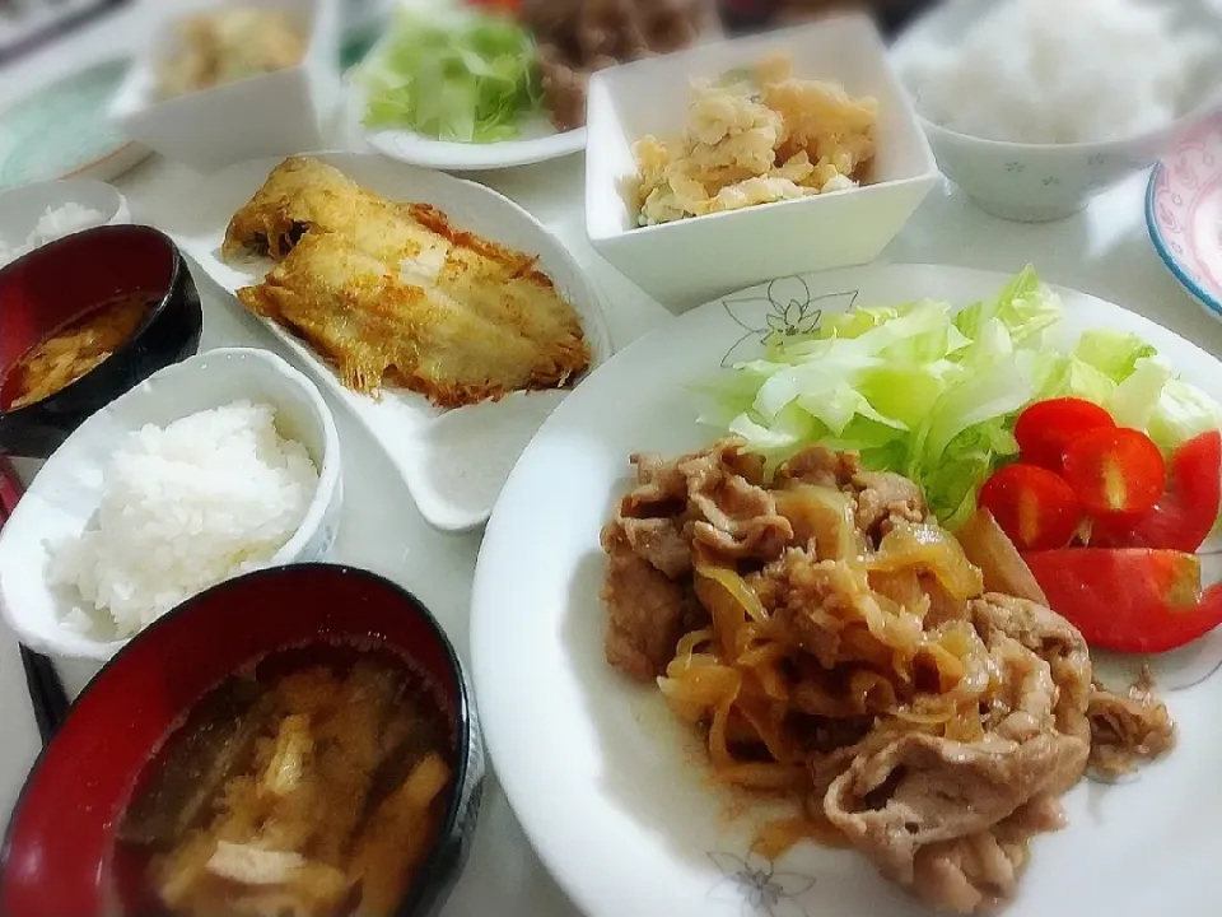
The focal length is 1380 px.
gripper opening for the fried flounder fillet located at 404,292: 7.5 cm
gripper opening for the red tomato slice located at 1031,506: 2.4 cm
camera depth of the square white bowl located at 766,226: 45.3 cm
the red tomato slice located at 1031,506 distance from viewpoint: 41.3 cm
